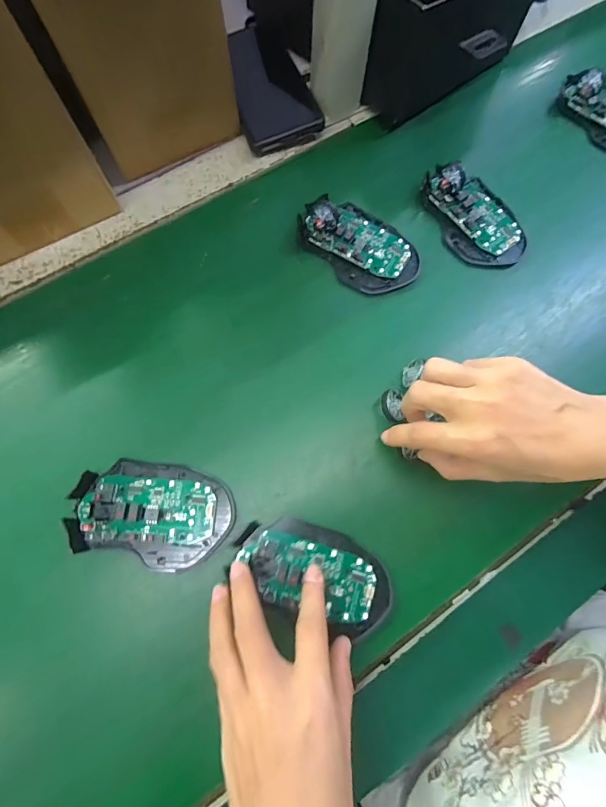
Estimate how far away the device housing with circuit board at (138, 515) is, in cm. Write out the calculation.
Endpoints: (68, 494), (230, 532)
Real size: about 12.4 cm
Size in pixels = sqrt((230 - 68)^2 + (532 - 494)^2) = 166 px
Focal length: about 390 px
Distance from the camera = focal length * real size / size in pixels = 390 * 12.4 / 166 = 29.1 cm
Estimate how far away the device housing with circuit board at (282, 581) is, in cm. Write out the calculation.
Endpoints: (234, 541), (390, 607)
Real size: about 12.2 cm
Size in pixels = sqrt((390 - 234)^2 + (607 - 541)^2) = 169 px
Distance from the camera = focal length * real size / size in pixels = 390 * 12.2 / 169 = 28.2 cm
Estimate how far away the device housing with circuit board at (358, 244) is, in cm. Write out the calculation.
Endpoints: (298, 215), (412, 282)
Real size: about 12.1 cm
Size in pixels = sqrt((412 - 298)^2 + (282 - 215)^2) = 132 px
Distance from the camera = focal length * real size / size in pixels = 390 * 12.1 / 132 = 35.8 cm
